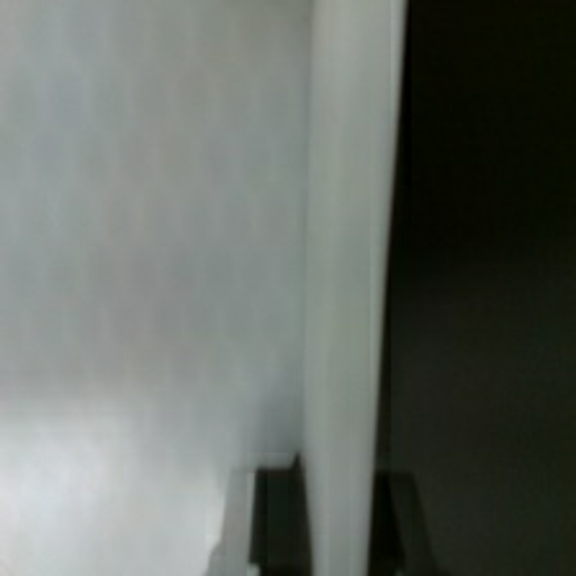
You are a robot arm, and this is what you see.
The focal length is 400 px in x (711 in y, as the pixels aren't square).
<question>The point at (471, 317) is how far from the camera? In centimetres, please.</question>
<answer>The depth is 8.6 cm.</answer>
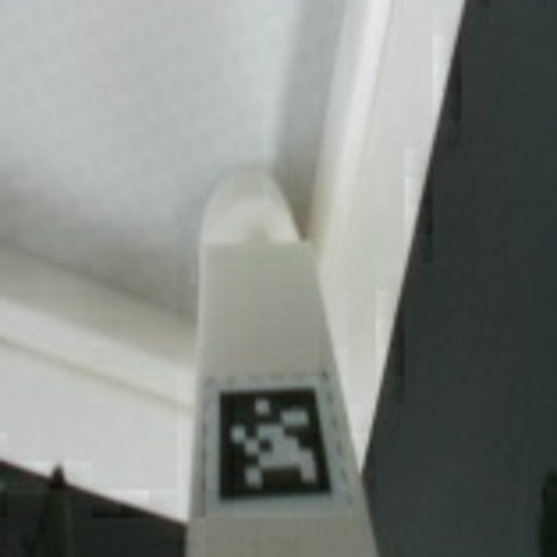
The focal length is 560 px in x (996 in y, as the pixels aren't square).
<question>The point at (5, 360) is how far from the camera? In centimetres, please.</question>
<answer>The depth is 16.6 cm.</answer>
